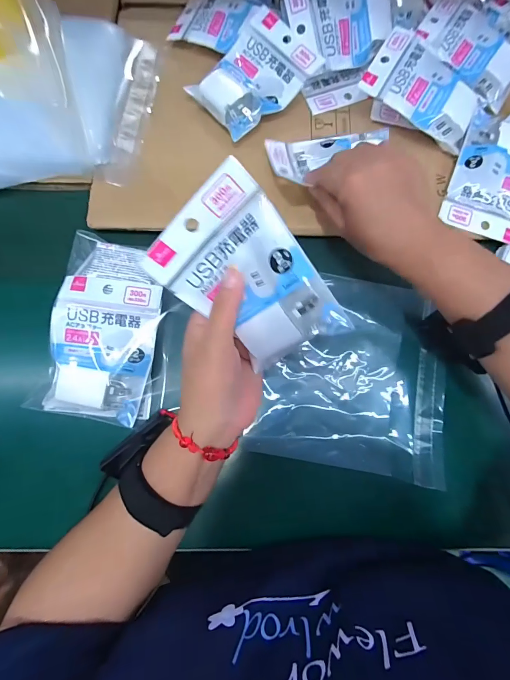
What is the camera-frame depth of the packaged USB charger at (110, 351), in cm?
32.8
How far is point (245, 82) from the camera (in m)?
0.36
